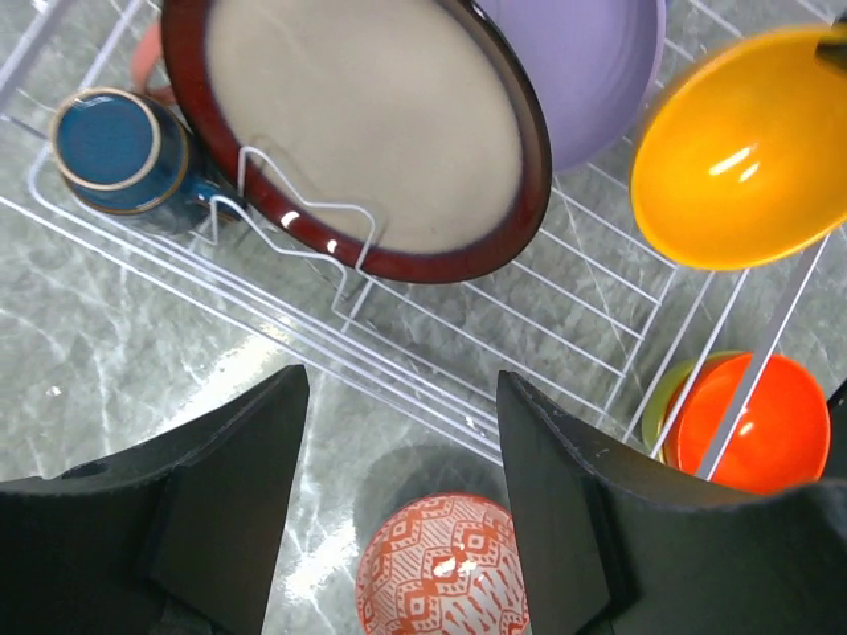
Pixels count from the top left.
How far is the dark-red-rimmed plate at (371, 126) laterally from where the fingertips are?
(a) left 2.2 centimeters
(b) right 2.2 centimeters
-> a
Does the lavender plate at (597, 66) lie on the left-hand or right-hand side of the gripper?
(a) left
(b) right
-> b
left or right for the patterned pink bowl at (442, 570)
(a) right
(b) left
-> a
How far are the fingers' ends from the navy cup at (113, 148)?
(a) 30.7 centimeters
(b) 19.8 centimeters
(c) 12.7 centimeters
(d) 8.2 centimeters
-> b
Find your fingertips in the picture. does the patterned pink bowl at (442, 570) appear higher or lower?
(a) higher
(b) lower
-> b
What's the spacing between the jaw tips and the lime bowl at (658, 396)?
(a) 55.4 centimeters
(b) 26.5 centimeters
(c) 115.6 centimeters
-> b
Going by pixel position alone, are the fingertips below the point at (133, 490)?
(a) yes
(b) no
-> b
